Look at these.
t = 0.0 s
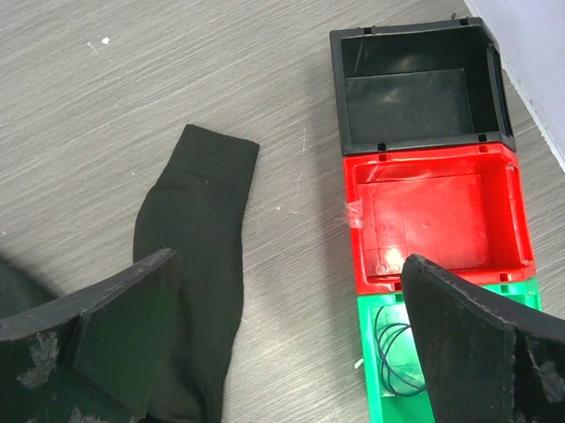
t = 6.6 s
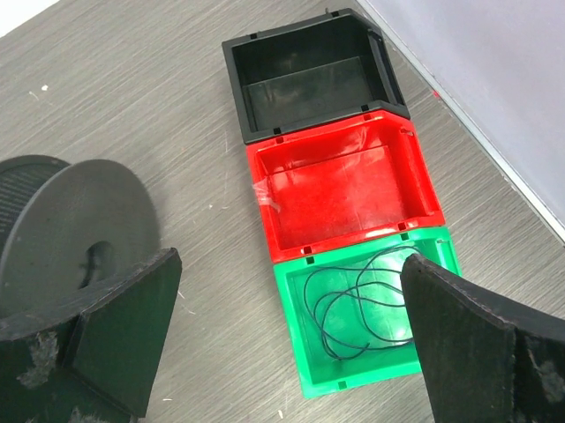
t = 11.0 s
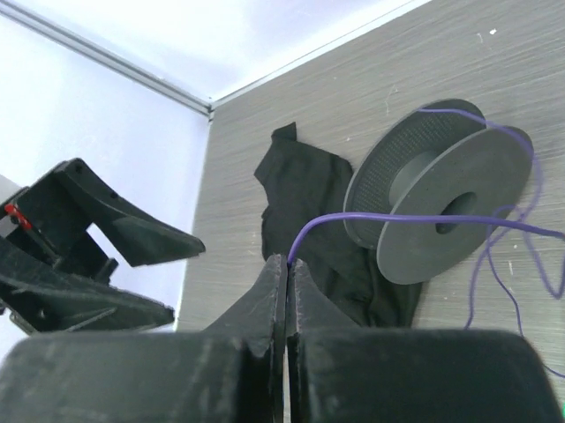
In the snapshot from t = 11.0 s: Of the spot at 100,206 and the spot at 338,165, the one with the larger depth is the spot at 338,165.
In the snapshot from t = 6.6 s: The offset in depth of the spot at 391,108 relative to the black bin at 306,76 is -8.7 cm.
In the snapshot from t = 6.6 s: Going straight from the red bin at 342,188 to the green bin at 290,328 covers 17.5 cm.
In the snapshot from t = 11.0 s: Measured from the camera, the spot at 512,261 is 42.9 cm away.
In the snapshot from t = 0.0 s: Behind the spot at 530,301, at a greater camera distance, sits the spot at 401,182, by 6.1 cm.
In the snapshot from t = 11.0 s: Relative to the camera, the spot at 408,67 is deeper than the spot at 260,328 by 53.1 cm.
